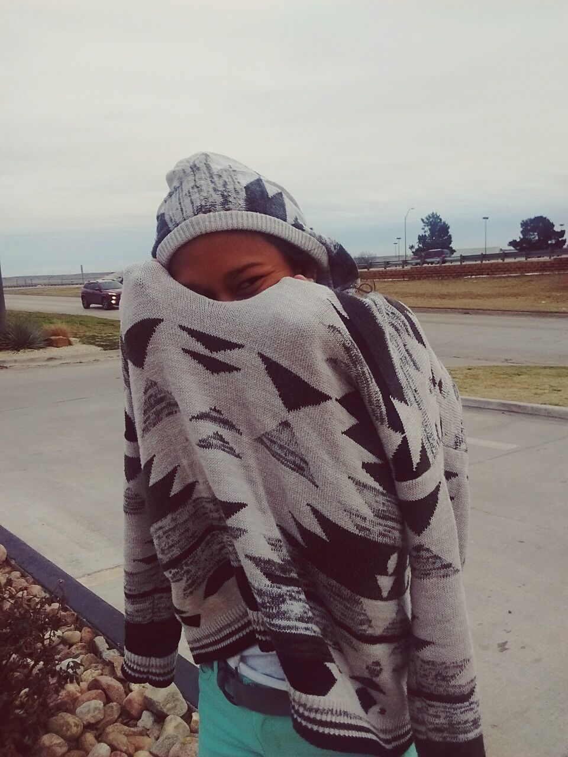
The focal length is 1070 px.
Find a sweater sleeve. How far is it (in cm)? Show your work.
Position in the image: (143, 575)
Opposite edges: (123, 354), (157, 686)
Size in pixels = √((157 - 123)² + (686 - 354)²) = 334 px
Physical size ≈ 53.0 cm
Depth = focal length · physical size / size in pixels = 1070 · 53.0 / 334 = 169.8 cm
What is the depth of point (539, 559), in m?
3.347
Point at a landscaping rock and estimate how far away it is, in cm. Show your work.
Position in the image: (165, 700)
Opposite edges: (144, 694), (187, 707)
Size in pixels = √((187 - 144)² + (707 - 694)²) = 45 px
Physical size ≈ 10.6 cm
Depth = focal length · physical size / size in pixels = 1070 · 10.6 / 45 = 252.0 cm
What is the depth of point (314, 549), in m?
1.439
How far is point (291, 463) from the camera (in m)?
1.432
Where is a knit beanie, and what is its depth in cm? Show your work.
Position in the image: (240, 210)
Opposite edges: (167, 184), (355, 262)
Size in pixels = √((355 - 167)² + (262 - 184)²) = 204 px
Physical size ≈ 29.3 cm
Depth = focal length · physical size / size in pixels = 1070 · 29.3 / 204 = 153.7 cm
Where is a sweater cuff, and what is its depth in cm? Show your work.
Position in the image: (149, 669)
Opposite edges: (122, 667), (175, 670)
Size in pixels = √((175 - 122)² + (670 - 667)²) = 53 px
Physical size ≈ 8.5 cm
Depth = focal length · physical size / size in pixels = 1070 · 8.5 / 53 = 171.6 cm
